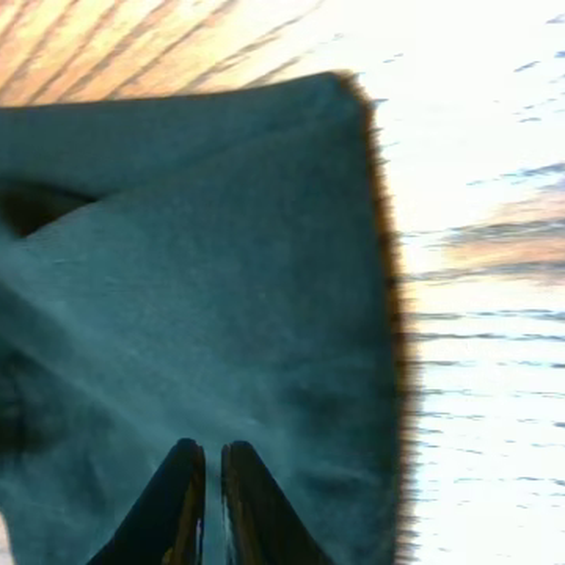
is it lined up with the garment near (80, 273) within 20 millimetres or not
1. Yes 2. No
2
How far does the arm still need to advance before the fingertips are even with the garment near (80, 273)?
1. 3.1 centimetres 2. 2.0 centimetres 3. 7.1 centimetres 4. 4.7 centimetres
3
